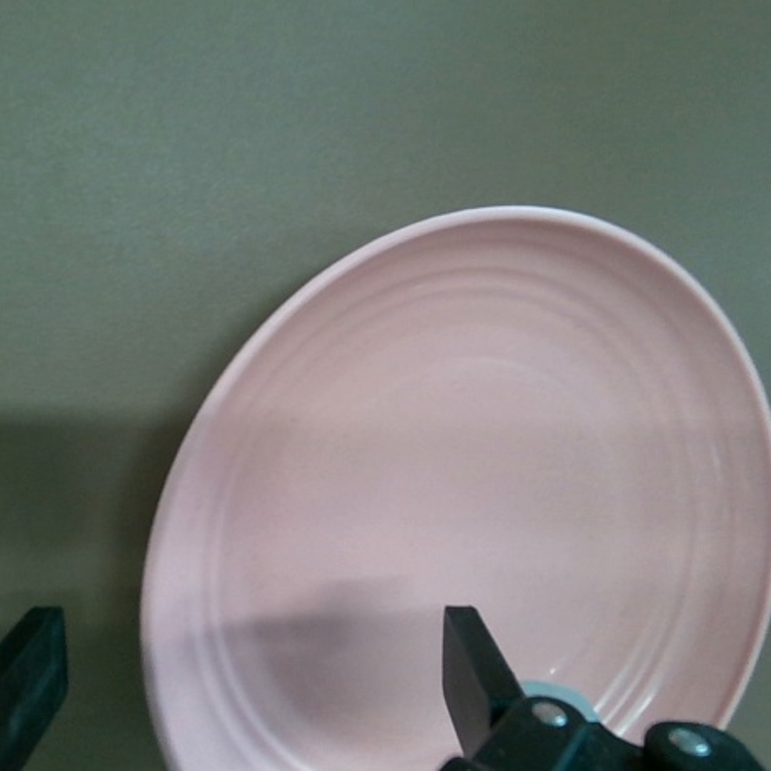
Determine the left-right offset of the pink plate at column 474, row 487 from the fingertips. Answer in cm. A rough figure will do.
Answer: right by 6 cm
How far ahead along the tool axis is the pink plate at column 474, row 487 from the TCP in cm? A rough figure will do.
Answer: approx. 3 cm
Need the vertical delta between the gripper's pointing axis and the pink plate at column 474, row 487 in gripper coordinates. Answer in cm. A rough figure will do.
Answer: up by 3 cm
